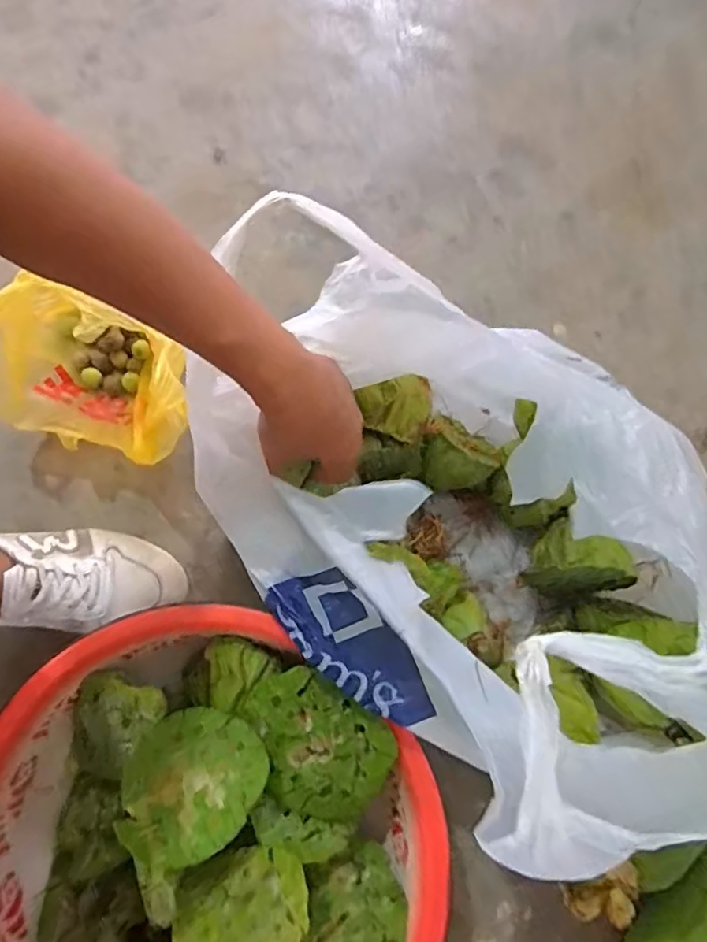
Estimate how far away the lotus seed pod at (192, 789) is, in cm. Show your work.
Endpoints: (189, 707), (189, 867)
Actual span ≈ 11.5 cm
Span in the image = 867 - 707 = 160 px
Focal length ≈ 600 px
Distance = focal length * actual span / span in the image = 600 * 11.5 / 160 = 43.1 cm
